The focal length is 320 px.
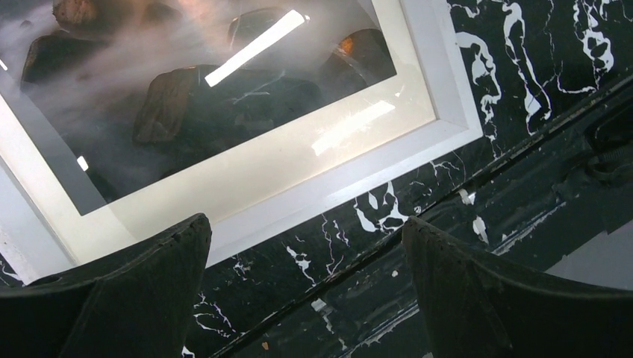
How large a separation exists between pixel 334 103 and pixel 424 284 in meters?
0.159

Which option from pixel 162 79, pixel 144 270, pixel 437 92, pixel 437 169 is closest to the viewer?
pixel 144 270

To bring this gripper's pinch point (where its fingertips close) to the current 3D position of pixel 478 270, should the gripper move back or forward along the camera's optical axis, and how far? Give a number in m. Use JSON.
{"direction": "back", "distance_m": 0.066}

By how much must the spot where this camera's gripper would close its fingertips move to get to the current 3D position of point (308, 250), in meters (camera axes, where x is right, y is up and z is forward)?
(0.001, -0.040, 0.123)

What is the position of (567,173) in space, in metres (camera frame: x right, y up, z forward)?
(0.244, 0.008, 0.302)

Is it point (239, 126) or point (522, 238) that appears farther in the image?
point (522, 238)

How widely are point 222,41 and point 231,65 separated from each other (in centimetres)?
1.7

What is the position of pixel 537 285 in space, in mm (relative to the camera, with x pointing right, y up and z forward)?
(50, -23, 70)

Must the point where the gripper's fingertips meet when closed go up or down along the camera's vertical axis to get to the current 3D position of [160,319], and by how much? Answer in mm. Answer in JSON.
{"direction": "down", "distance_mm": 25}

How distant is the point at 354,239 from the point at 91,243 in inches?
8.06

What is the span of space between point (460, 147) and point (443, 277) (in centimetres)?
19.5

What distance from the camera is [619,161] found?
0.987 feet

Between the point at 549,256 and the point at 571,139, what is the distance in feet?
0.383

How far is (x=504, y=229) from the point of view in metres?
0.305

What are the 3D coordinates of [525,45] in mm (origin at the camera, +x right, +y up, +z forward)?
(180, 115, 268)

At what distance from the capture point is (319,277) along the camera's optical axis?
0.279 metres

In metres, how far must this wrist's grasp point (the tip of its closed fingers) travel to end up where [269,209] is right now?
0.105

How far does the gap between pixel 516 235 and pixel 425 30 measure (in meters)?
0.207

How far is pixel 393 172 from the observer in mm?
260

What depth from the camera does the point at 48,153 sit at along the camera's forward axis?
0.219 metres

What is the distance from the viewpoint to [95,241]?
0.777 ft

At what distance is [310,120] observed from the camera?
9.63 inches

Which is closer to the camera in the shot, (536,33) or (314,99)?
(314,99)

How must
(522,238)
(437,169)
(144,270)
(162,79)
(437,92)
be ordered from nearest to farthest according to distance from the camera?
(144,270)
(162,79)
(437,92)
(437,169)
(522,238)

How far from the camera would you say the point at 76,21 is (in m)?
0.204

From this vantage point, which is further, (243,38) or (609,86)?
(609,86)

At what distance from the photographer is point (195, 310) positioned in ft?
0.872
